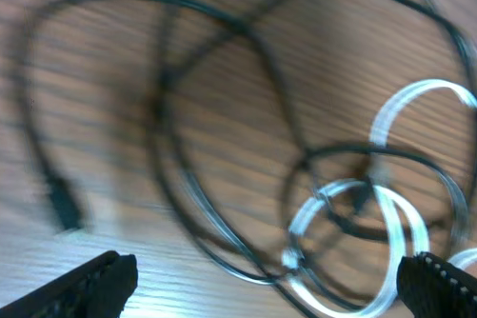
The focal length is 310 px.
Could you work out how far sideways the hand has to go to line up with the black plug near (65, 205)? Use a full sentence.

Relative to the jaws, the side-to-side position of the black plug near (65, 205) is 94 mm to the left.

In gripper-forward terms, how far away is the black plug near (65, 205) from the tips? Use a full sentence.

Along the tool axis, the black plug near (65, 205) sits beyond the tool tip by 48 mm.

